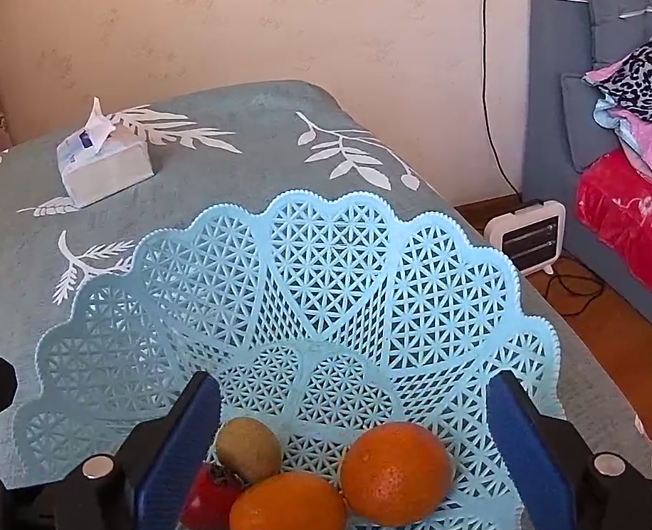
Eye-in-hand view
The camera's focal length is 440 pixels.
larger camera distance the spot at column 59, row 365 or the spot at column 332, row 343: the spot at column 332, row 343
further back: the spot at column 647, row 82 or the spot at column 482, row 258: the spot at column 647, row 82
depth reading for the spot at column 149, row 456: 76 mm
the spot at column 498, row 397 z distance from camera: 102 mm
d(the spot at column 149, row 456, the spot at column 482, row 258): 151 mm
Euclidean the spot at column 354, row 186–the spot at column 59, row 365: 252 mm
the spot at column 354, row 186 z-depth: 346 mm
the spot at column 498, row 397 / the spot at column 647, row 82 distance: 1408 mm
